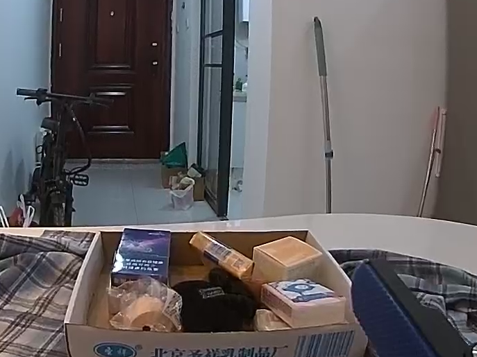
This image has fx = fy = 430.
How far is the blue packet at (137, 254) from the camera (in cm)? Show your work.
Actual size ≈ 5.1 cm
Edges: (116, 252), (168, 257)
Apparent size = sqrt((168 - 116)^2 + (257 - 252)^2) = 52 px
Distance = focal length * actual size / apparent size = 430 * 5.1 / 52 = 42.2 cm
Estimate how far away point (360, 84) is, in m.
1.70
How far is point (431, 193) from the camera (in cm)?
181.6
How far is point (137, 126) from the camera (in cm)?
432.6
